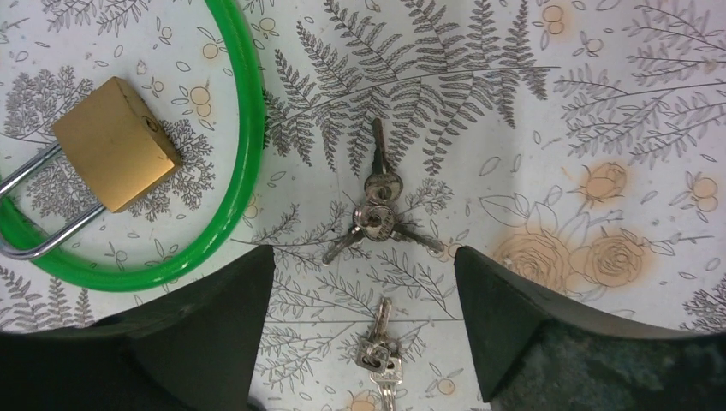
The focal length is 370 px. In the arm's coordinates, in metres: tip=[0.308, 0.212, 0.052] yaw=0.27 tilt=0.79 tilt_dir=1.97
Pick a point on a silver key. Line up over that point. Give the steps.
Silver key: at (354, 237)
Going straight down, the gripper lands at: (376, 237)
Offset right in the picture ~ -0.013 m
Offset up in the picture ~ -0.001 m
Picture right, in the arm's axes = (cos(yaw), sin(yaw)) = (cos(0.27), sin(0.27)) = (0.964, 0.267)
Picture up, in the arm's axes = (-sin(yaw), cos(yaw)) = (-0.267, 0.964)
Move = offset right * picture right + offset up * picture up = -0.013 * (0.964, 0.267) + (-0.001) * (-0.267, 0.964) = (-0.012, -0.004) m
New position = tip + move = (0.308, 0.212) + (-0.012, -0.004) = (0.296, 0.208) m
Length of the move = sqrt((-0.012)**2 + (-0.004)**2) = 0.013 m
Lined up before moving (within 0.02 m)? 0.013 < 0.02, so yes
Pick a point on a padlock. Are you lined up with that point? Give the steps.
Padlock: at (112, 139)
Going straight down, the gripper lands at: (376, 237)
Offset right in the picture ~ -0.134 m
Offset up in the picture ~ 0.052 m
Picture right, in the arm's axes = (cos(yaw), sin(yaw)) = (cos(0.27), sin(0.27)) = (0.964, 0.267)
Picture up, in the arm's axes = (-sin(yaw), cos(yaw)) = (-0.267, 0.964)
Move = offset right * picture right + offset up * picture up = -0.134 * (0.964, 0.267) + 0.052 * (-0.267, 0.964) = (-0.143, 0.014) m
New position = tip + move = (0.308, 0.212) + (-0.143, 0.014) = (0.165, 0.226) m
Length of the move = sqrt((-0.143)**2 + 0.014**2) = 0.144 m
Lined up (within 0.02 m)? 0.144 >= 0.02, so no
